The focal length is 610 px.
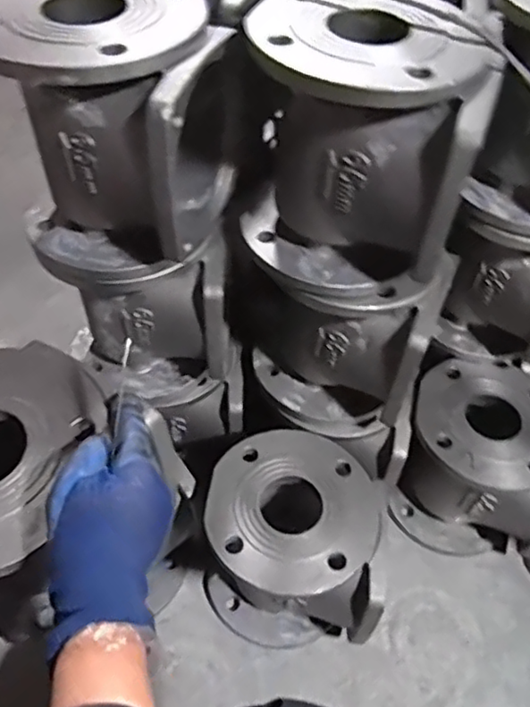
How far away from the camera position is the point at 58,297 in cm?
107.8

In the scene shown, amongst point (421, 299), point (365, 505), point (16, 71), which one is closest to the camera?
point (16, 71)

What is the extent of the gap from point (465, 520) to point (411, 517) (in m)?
0.071

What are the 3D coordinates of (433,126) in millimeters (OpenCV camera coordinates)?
(120, -162, 435)

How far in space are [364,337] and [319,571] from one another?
0.233 m

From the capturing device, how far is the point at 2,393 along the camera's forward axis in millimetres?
473

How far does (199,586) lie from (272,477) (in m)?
0.208

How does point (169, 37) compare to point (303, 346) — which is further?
point (303, 346)

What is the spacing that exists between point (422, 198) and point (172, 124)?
0.621ft

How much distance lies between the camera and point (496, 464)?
2.240 ft

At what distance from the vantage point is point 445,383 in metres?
0.752

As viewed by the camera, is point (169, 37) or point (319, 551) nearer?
point (169, 37)

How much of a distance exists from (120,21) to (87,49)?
0.049 meters

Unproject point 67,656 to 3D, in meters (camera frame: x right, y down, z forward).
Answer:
(-0.100, 0.154, 0.314)

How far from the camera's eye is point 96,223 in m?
0.528

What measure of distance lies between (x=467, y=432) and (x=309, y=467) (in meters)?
0.194

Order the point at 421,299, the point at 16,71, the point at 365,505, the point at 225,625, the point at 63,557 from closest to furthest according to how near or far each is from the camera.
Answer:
the point at 63,557 < the point at 16,71 < the point at 421,299 < the point at 365,505 < the point at 225,625

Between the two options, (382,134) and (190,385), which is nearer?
(382,134)

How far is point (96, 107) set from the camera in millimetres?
446

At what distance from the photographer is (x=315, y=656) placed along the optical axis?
0.734 meters

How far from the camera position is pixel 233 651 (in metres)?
0.728

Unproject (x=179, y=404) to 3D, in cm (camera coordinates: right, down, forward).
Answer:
(-9.9, 5.9, 71.1)

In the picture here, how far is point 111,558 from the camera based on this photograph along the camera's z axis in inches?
14.27
